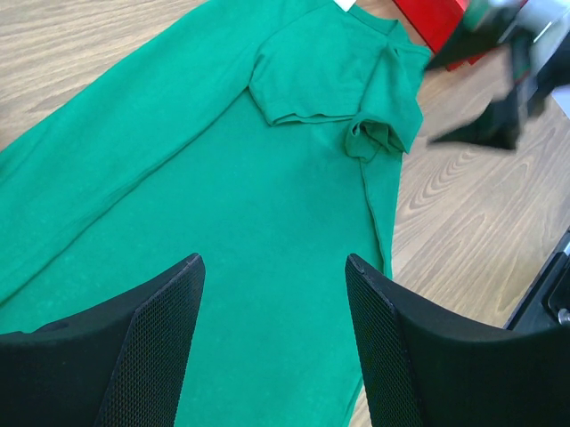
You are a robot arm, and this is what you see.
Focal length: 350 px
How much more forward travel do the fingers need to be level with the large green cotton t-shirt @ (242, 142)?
8.3 inches.
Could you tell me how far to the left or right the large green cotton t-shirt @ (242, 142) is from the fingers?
Left by 1.6 inches.
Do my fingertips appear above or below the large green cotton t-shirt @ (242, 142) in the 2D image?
Below.
